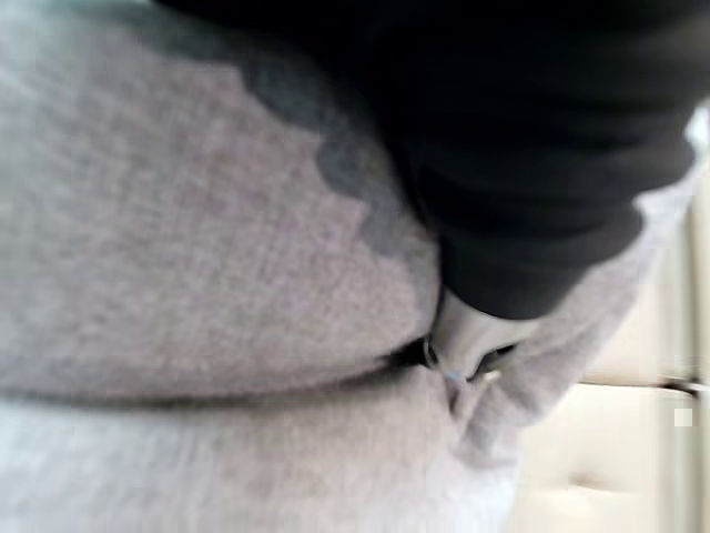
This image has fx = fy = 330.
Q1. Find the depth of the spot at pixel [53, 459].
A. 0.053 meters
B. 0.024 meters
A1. A.

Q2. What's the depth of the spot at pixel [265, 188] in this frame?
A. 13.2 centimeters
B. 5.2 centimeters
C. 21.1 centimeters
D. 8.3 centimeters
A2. B.

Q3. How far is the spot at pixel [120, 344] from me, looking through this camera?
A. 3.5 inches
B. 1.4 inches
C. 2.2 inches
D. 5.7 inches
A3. C.

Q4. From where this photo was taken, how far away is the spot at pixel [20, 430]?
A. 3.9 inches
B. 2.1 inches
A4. B.

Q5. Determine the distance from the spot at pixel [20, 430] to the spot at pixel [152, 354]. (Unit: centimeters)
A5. 2.2 centimeters

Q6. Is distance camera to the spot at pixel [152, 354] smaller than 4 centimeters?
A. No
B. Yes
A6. A.

